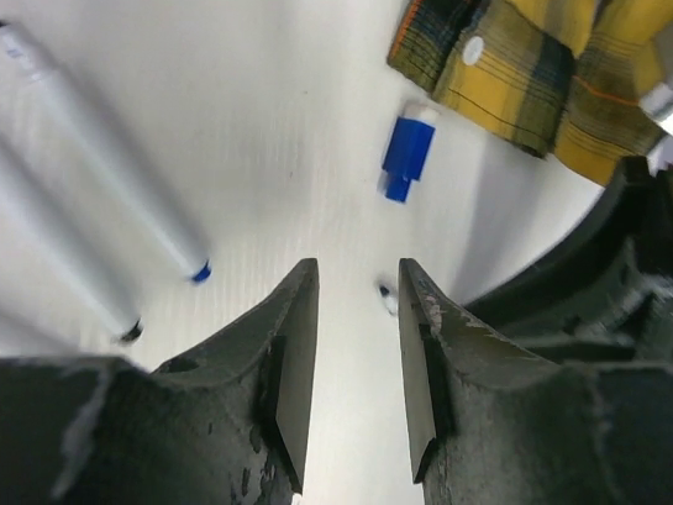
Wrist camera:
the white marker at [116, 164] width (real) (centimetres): 1.0
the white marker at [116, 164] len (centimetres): 8.4
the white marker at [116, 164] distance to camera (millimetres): 129
